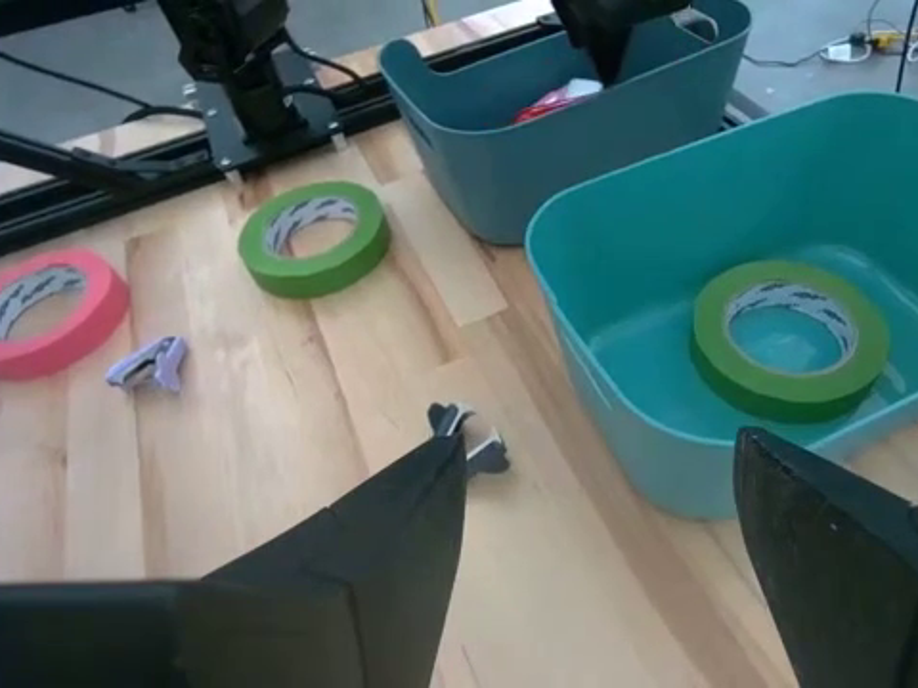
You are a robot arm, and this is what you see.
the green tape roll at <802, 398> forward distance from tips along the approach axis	9.2 inches
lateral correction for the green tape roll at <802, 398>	right
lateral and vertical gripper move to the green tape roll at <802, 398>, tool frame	right: 5.5 inches, down: 3.9 inches
